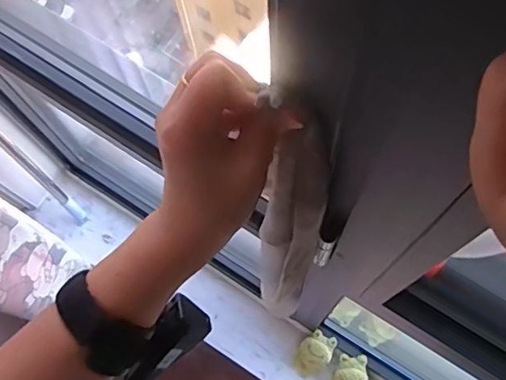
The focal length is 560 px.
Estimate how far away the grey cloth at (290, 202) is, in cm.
41.5
